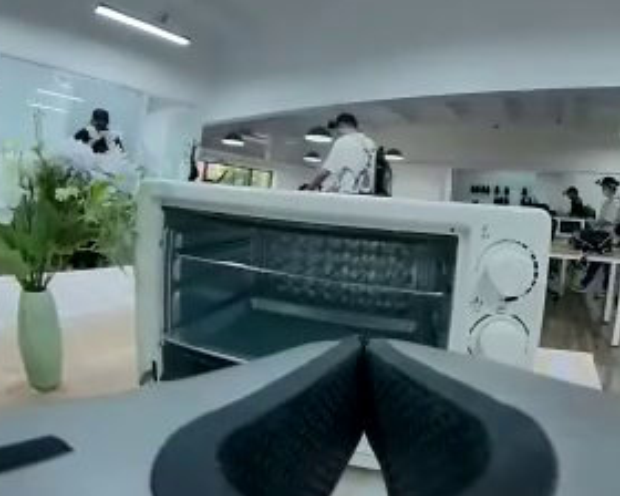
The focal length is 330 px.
What distance separates pixel column 455, row 348 from pixel column 262, row 244 in cm? Number only. -> 20.3
does pixel column 415, row 25 exceed 100 cm in distance from the camera
Reply YES or NO. -> YES
how far between pixel column 488, row 38 and pixel column 111, row 344
In cm, please. Number only. -> 370.8
Which is nearer to us in this shot, pixel column 455, row 348 or pixel column 111, row 344? -> pixel column 455, row 348
